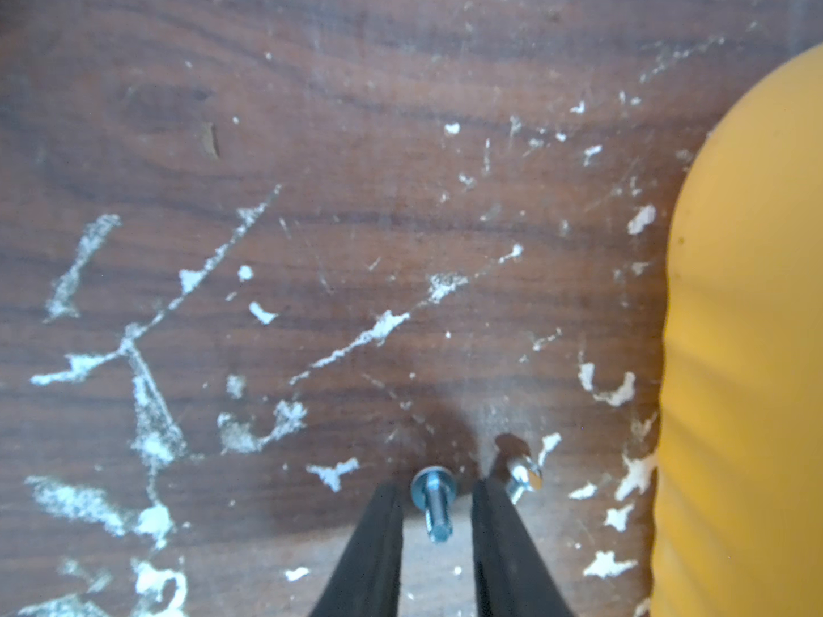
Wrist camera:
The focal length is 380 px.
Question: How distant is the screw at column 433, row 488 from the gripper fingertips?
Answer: 0.1 inches

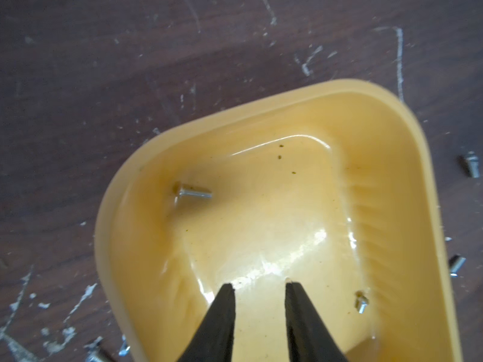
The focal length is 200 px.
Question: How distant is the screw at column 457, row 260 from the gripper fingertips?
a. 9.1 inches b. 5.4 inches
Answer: a.

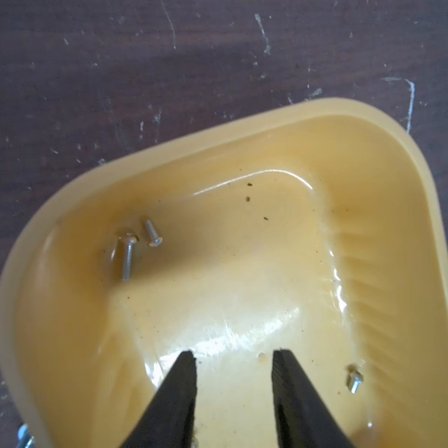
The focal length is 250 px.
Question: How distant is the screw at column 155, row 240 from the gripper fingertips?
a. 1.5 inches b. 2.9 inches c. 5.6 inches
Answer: b.

